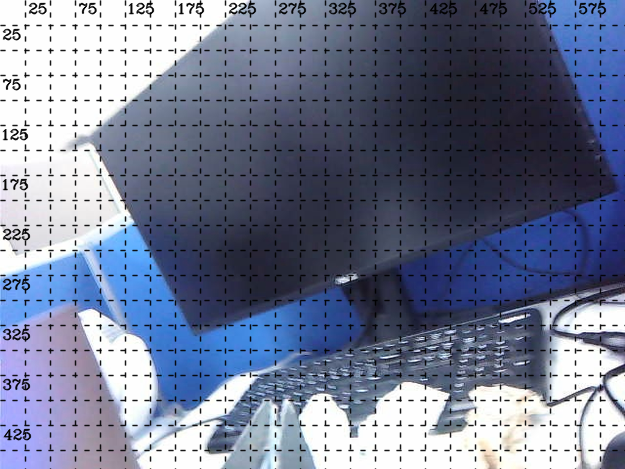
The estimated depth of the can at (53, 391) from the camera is 47 cm.
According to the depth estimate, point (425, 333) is 55 cm from the camera.
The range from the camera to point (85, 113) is 364 cm.
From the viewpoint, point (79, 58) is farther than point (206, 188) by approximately 240 cm.
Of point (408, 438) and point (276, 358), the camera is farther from point (276, 358).
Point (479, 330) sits 50 cm from the camera.
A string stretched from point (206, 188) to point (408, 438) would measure 40 cm.
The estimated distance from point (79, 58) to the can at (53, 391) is 318 cm.
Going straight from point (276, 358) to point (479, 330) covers 45 cm.
